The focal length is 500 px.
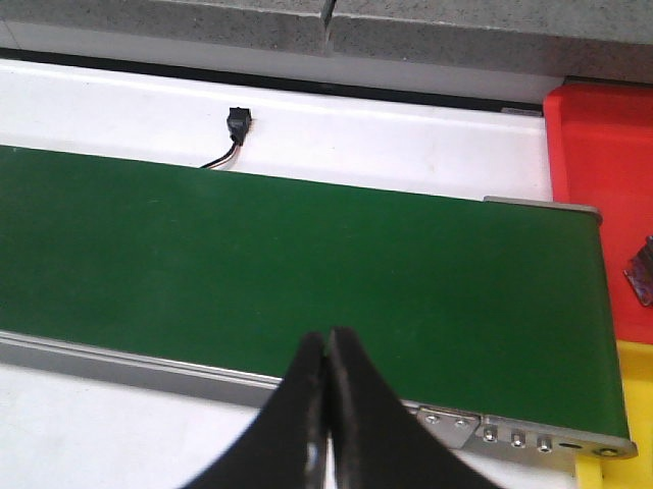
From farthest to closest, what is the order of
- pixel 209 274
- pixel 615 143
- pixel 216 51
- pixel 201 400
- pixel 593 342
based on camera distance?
pixel 216 51 → pixel 615 143 → pixel 201 400 → pixel 209 274 → pixel 593 342

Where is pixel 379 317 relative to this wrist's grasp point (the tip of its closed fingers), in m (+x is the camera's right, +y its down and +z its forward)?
(0.031, 0.020, 0.191)

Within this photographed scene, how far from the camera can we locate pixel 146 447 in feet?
1.102

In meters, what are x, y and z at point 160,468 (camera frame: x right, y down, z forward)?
(-0.105, 0.153, 0.328)

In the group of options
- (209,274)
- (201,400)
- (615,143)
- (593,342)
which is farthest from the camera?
(615,143)

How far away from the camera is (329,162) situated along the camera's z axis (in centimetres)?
47.4

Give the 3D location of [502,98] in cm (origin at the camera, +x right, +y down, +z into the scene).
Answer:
(17.7, -13.3, 50.0)

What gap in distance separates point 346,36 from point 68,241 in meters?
0.293

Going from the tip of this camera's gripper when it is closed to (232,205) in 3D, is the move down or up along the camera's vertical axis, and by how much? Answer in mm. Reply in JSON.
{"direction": "up", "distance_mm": 52}

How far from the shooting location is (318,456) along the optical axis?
0.225 feet

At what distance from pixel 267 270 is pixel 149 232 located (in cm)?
9.0

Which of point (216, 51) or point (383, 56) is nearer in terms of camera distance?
point (383, 56)

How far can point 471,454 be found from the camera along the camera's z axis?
12.84 inches

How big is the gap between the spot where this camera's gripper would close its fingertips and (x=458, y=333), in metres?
0.201

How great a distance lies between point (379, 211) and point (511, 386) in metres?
0.140

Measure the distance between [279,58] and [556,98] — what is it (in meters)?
0.269

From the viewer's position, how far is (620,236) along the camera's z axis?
0.413m

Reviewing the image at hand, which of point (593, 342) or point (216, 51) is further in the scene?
point (216, 51)

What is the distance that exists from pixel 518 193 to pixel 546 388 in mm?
210

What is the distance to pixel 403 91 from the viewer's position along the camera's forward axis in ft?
1.709

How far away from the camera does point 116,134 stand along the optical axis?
0.506 m

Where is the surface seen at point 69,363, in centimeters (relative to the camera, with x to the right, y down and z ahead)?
(-16.5, 8.5, 33.1)

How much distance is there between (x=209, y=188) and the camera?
14.58 inches

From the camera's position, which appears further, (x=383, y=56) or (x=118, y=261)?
(x=383, y=56)

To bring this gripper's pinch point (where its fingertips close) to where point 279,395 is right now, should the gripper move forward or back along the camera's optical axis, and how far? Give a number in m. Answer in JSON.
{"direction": "back", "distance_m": 0.033}

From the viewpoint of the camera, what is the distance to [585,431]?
26.5cm

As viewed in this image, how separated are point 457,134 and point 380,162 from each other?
0.084 meters
